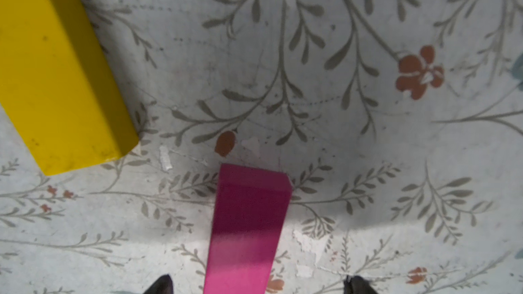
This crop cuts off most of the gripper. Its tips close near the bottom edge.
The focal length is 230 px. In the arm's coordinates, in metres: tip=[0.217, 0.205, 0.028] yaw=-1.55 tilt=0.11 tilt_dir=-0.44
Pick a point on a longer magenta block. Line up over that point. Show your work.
Longer magenta block: pixel (254, 192)
Going straight down, the gripper lands at: (264, 270)
Offset right in the image ≈ -0.004 m
Offset up in the image ≈ 0.038 m
Image right, in the arm's axes = (cos(yaw), sin(yaw)) = (cos(-1.55), sin(-1.55)) = (0.021, -1.000)
Image up, in the arm's axes = (-sin(yaw), cos(yaw)) = (1.000, 0.021)
Move = offset right × image right + offset up × image up = -0.004 × (0.021, -1.000) + 0.038 × (1.000, 0.021) = (0.038, 0.005) m
Goal = tip + move = (0.217, 0.205) + (0.038, 0.005) = (0.255, 0.210) m
Length of the move = √(0.038² + 0.005²) = 0.038 m
Lined up before moving (within 0.02 m)? 0.038 ≥ 0.02, so no
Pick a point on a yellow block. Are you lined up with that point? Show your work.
Yellow block: pixel (17, 16)
Going straight down, the gripper lands at: (264, 270)
Offset right in the image ≈ -0.070 m
Offset up in the image ≈ 0.092 m
Image right, in the arm's axes = (cos(yaw), sin(yaw)) = (cos(-1.55), sin(-1.55)) = (0.021, -1.000)
Image up, in the arm's axes = (-sin(yaw), cos(yaw)) = (1.000, 0.021)
Move = offset right × image right + offset up × image up = -0.070 × (0.021, -1.000) + 0.092 × (1.000, 0.021) = (0.091, 0.072) m
Goal = tip + move = (0.217, 0.205) + (0.091, 0.072) = (0.308, 0.277) m
Length of the move = √(0.091² + 0.072²) = 0.116 m
Lined up (within 0.02 m)? 0.116 ≥ 0.02, so no
